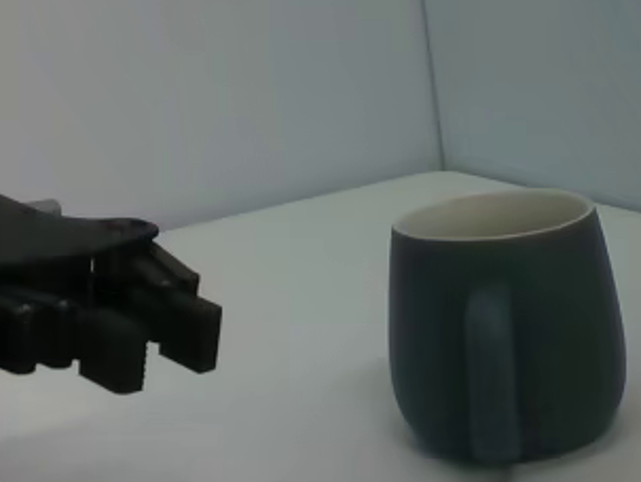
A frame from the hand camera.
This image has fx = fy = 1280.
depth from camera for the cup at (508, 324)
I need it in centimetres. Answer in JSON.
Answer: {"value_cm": 46.3}
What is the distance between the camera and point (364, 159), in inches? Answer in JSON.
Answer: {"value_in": 39.1}
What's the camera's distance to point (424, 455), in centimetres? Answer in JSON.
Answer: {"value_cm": 49.9}
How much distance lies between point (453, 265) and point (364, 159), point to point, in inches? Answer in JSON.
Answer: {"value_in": 20.6}
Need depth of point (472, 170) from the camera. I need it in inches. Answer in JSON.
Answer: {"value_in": 38.6}
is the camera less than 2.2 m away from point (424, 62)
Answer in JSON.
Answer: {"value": true}
